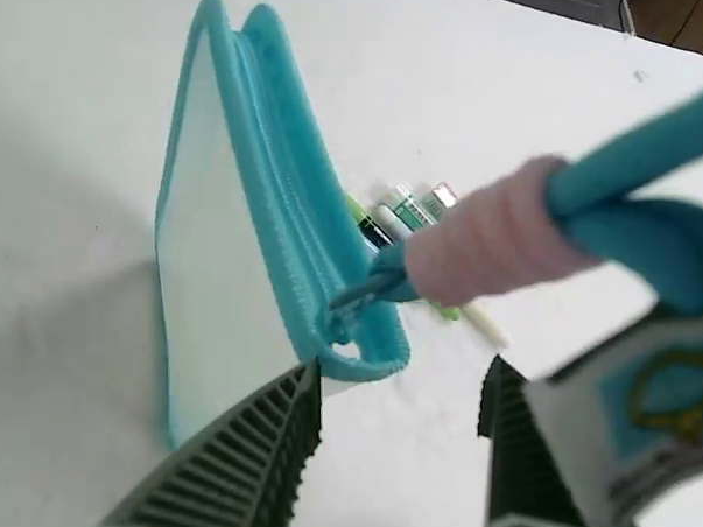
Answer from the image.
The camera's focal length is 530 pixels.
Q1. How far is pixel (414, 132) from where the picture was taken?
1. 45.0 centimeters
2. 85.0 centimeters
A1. 1. 45.0 centimeters

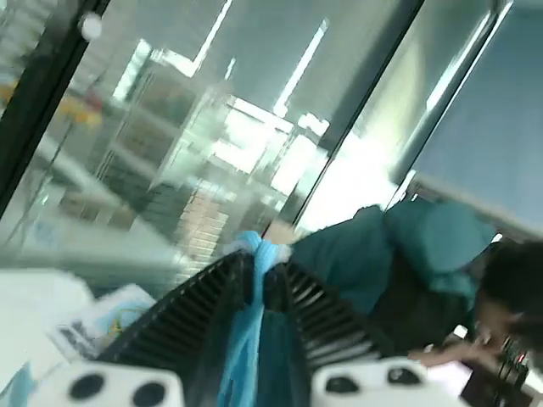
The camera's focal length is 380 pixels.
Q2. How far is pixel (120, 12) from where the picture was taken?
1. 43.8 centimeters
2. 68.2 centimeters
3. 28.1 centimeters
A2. 2. 68.2 centimeters

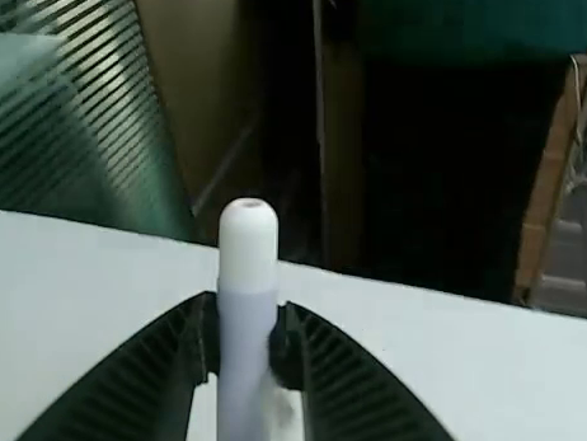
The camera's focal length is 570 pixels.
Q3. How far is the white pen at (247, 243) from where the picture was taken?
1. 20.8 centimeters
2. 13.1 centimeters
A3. 2. 13.1 centimeters

